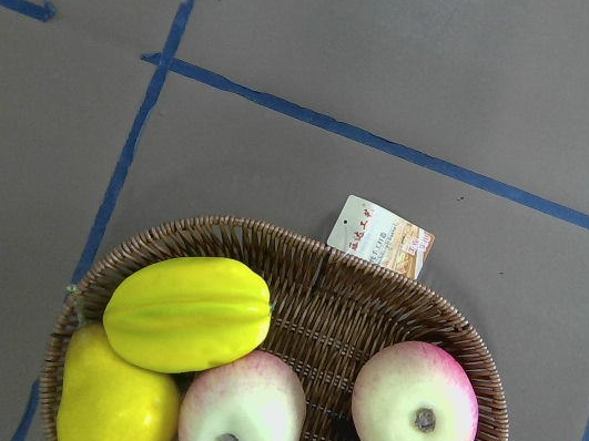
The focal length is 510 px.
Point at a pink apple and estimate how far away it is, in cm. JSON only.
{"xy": [415, 404], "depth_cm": 30.8}
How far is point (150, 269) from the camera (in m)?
0.330
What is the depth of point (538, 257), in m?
0.393
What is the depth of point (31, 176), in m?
0.376
